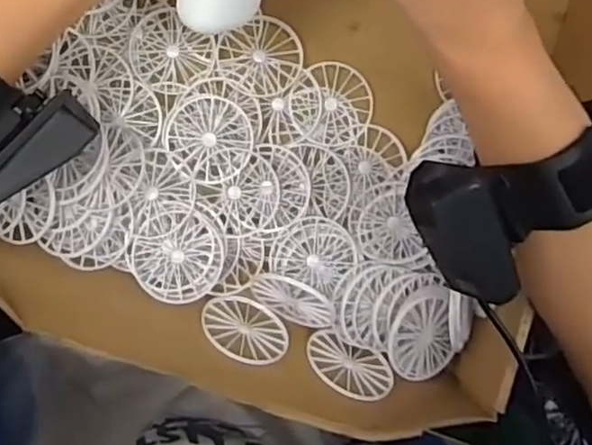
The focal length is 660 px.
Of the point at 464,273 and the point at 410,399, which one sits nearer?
the point at 464,273

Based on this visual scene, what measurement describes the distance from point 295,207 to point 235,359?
0.09 m

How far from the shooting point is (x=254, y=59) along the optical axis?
1.276ft

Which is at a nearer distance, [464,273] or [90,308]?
[464,273]

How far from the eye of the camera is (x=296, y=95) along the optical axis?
1.301ft

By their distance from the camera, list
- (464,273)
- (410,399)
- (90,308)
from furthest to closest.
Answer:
(410,399)
(90,308)
(464,273)

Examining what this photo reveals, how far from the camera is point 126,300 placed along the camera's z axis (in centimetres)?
36.7

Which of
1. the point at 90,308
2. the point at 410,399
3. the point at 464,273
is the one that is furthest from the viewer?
the point at 410,399

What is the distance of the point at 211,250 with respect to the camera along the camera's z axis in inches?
14.89

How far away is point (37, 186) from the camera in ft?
1.18

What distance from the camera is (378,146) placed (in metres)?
0.41

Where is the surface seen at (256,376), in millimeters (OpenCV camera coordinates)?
(-22, 80, 363)

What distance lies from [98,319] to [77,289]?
21mm

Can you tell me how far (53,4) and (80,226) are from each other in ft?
0.46

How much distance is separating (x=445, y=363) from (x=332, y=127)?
15.4 centimetres

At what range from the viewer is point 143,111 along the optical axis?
0.38 m

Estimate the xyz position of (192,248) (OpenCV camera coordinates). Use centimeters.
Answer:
(-5.9, 1.4, 37.6)

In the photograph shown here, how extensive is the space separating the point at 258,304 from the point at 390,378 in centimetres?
8.5

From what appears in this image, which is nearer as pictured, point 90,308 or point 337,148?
point 90,308

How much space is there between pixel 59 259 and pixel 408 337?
20.5cm

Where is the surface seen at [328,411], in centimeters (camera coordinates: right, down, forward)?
(1.5, 9.6, 36.1)

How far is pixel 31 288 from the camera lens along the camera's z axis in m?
0.34

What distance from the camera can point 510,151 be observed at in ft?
0.99
